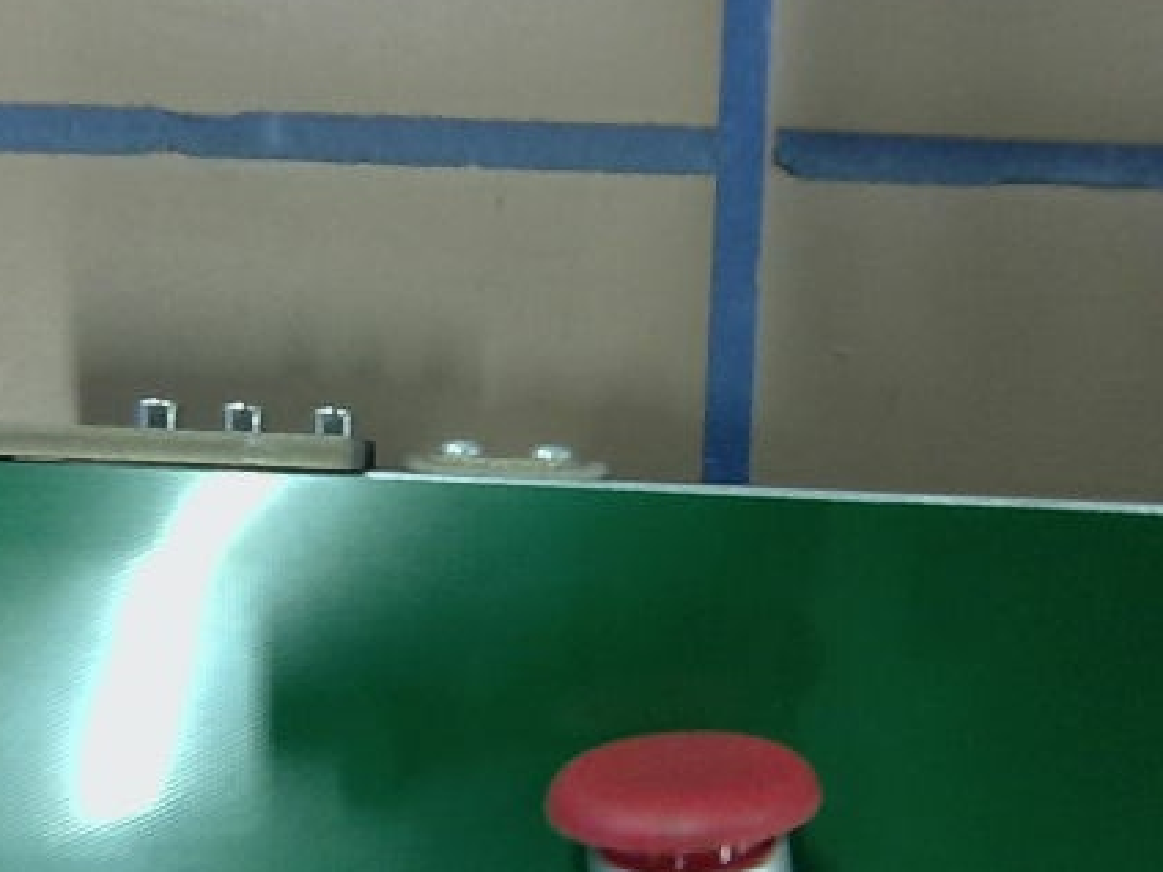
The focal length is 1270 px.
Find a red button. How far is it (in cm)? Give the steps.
Position in the image: (692, 791)
Endpoints: (549, 797), (818, 797)
Apparent size = 818 - 549 = 269 px
Real size ≈ 4.3 cm
Depth = focal length * real size / apparent size = 1270 * 4.3 / 269 = 20.3 cm
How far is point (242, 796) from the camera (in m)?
0.206
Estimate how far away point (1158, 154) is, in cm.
26.5
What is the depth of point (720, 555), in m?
0.203
